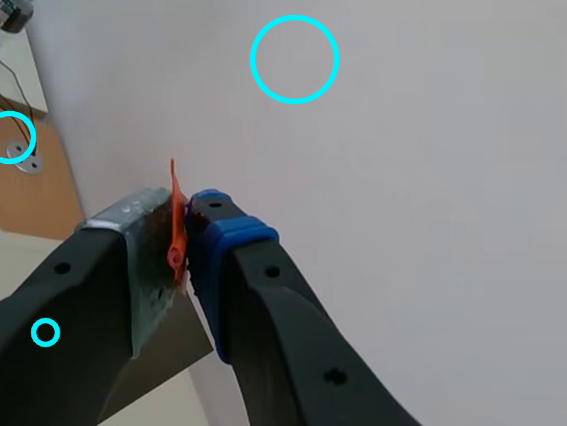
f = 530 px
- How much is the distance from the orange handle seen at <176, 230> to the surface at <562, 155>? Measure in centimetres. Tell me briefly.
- Around 55.3 cm, point to point.
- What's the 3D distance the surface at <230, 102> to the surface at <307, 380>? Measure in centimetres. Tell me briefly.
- Somewhere around 78.2 cm.
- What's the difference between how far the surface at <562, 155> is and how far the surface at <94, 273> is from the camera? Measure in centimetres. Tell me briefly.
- Close to 48.4 cm.
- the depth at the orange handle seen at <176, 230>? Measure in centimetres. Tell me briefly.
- 12.5 cm, roughly.
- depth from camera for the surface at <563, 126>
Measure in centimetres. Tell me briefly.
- Roughly 57.5 cm from the viewpoint.
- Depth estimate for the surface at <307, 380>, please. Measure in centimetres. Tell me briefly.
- Roughly 6.5 cm from the viewpoint.
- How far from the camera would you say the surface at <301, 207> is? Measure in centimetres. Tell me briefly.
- Close to 72.8 cm.
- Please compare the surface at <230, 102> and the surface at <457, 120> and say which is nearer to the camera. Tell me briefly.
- I'd say the surface at <457, 120>.
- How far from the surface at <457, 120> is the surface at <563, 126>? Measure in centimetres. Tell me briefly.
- Straight line: 10.9 cm.
